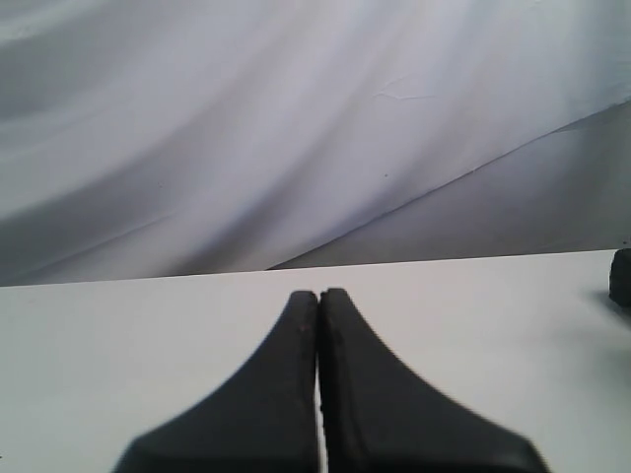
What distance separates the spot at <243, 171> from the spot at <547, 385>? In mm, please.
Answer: The Euclidean distance from the spot at <243, 171> to the spot at <547, 385> measures 648 mm.
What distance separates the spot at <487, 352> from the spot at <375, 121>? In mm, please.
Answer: The Euclidean distance from the spot at <487, 352> to the spot at <375, 121> measures 543 mm.
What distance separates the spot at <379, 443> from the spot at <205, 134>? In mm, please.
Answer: The Euclidean distance from the spot at <379, 443> to the spot at <205, 134> measures 899 mm.
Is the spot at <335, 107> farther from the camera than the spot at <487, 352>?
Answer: Yes.
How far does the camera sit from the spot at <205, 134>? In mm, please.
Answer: In this image, the depth of the spot at <205, 134> is roughly 911 mm.
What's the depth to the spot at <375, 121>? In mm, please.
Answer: The spot at <375, 121> has a depth from the camera of 932 mm.
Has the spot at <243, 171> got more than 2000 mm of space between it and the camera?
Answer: No.
